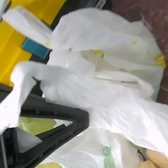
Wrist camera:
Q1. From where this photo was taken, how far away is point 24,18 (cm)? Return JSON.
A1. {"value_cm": 36.9}

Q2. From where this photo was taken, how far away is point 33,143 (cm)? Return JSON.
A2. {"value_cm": 18.1}

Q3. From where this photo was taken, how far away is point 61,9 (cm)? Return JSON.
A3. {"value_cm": 45.1}

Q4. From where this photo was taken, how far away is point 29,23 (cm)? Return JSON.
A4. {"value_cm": 36.7}

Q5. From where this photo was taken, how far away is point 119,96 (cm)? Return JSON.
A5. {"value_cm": 19.2}

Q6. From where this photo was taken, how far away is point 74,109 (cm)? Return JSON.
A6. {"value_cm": 18.0}

